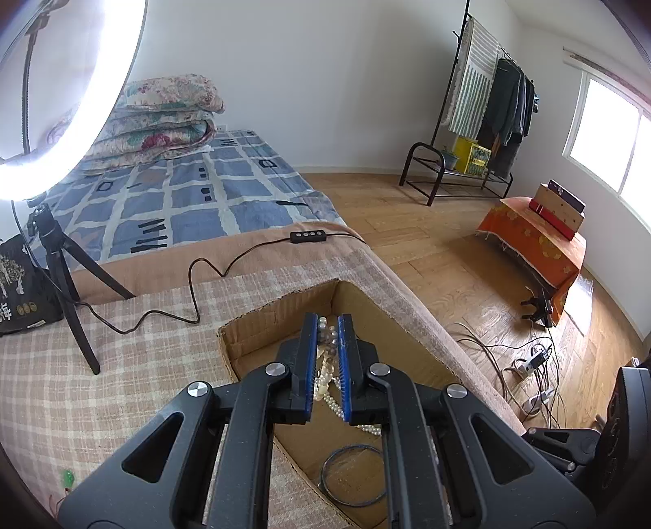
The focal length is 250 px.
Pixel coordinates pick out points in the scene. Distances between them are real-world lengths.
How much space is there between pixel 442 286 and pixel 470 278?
8.29 inches

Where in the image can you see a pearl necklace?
(328,366)

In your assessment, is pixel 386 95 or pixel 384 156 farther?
pixel 384 156

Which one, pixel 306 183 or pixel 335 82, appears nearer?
pixel 306 183

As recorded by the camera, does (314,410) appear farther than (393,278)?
No

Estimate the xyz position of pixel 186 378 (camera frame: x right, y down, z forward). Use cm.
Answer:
(-15.4, 13.6, 22.3)

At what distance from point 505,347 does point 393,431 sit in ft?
3.27

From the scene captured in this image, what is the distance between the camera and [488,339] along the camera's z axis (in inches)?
29.78

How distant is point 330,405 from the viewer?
0.23 metres

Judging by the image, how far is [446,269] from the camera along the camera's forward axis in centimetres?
105.1

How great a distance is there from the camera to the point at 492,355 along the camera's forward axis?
2.280 feet

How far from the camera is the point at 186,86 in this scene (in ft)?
2.00

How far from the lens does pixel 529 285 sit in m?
1.08

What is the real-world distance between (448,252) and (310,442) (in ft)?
3.86

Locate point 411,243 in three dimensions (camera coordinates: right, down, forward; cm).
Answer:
(41.4, -6.0, 116.9)

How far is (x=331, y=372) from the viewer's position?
0.12 meters

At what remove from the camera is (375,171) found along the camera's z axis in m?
1.89

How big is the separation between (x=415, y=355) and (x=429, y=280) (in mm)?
789
